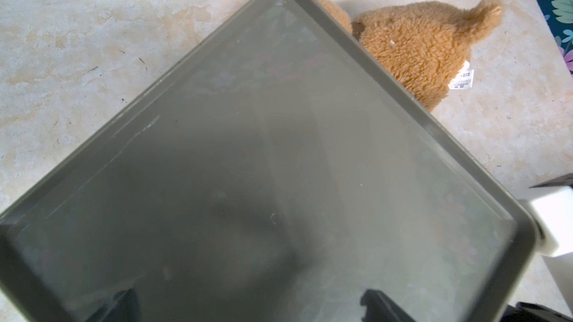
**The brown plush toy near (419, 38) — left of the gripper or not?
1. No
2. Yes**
1

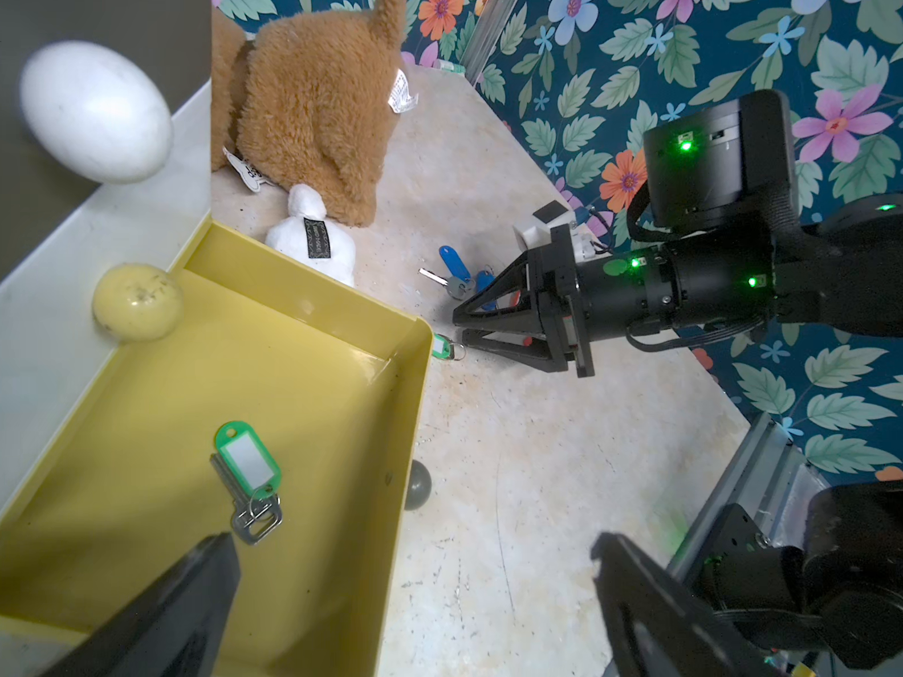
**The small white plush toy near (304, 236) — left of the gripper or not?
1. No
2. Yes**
2

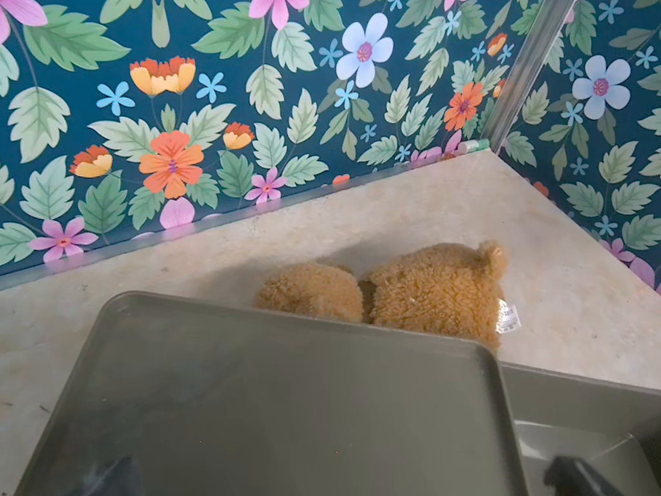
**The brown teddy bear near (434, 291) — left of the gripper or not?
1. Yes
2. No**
2

